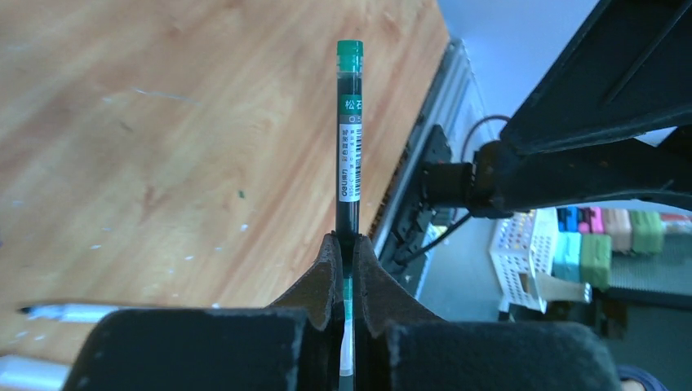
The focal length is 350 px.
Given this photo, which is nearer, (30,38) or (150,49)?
(30,38)

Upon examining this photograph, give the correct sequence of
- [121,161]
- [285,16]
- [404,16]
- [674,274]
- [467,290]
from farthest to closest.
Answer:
[674,274] → [467,290] → [404,16] → [285,16] → [121,161]

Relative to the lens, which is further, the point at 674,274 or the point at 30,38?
the point at 674,274

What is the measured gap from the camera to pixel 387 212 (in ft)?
1.423

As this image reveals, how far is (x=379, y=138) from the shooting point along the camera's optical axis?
16.43 inches

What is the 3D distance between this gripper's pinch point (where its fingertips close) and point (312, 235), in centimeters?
18.3

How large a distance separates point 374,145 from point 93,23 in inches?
10.88

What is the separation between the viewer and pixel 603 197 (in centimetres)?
19.6

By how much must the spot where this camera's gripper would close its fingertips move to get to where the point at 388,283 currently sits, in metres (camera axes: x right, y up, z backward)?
(0.011, -0.005, 0.057)

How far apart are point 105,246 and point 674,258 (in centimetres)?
395.2

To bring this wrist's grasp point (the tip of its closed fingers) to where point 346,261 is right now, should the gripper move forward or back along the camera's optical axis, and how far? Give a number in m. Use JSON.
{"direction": "back", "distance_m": 0.041}

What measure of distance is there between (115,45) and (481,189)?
36.3cm

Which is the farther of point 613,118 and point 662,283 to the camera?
point 662,283

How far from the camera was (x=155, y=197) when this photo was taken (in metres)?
0.217

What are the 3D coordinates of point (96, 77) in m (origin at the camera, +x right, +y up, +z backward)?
(-0.141, 0.067, -0.192)

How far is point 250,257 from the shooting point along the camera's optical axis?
274 millimetres

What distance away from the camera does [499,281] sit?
826mm

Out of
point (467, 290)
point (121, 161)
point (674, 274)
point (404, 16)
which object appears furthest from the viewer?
point (674, 274)

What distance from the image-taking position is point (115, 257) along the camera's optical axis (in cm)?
19.9

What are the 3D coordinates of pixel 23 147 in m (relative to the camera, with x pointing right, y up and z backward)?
(-0.159, 0.025, -0.169)

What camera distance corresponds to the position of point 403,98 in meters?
0.466

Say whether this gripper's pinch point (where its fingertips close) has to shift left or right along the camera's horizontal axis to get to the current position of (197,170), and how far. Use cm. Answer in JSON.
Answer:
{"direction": "left", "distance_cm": 10.4}

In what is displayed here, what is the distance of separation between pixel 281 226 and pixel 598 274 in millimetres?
3432

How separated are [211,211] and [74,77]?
10.8 centimetres

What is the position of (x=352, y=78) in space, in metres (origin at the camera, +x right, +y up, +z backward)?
(0.000, 0.043, -0.125)

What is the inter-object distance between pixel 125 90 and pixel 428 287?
0.447 m

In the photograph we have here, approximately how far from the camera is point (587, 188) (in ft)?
0.642
